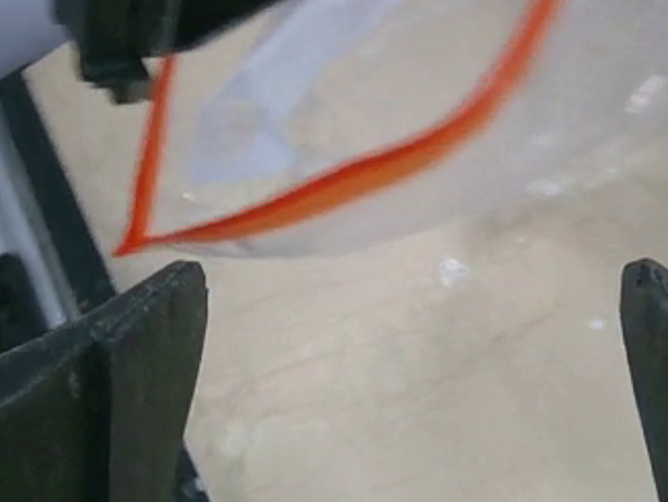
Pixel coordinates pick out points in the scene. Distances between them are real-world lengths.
- What is the distance between the spot at pixel [346, 424] and the spot at pixel [664, 217], measured point to point? No need to be exact.
- I get 21 centimetres.
- what's the real distance the spot at pixel [660, 350] to the spot at pixel [613, 301]
No need to be exact.
- About 31 centimetres, straight-line.
- Tell me how far into the scene the spot at pixel [346, 309] sits, measured from the camera. No need to be exact.
- Maybe 47 centimetres.
- How much is the distance from the spot at pixel [346, 309] to the spot at pixel [666, 108]? No need to be exact.
- My estimate is 22 centimetres.
- What is the depth value of the spot at pixel [660, 350]? No need to be exact.
- About 12 centimetres.
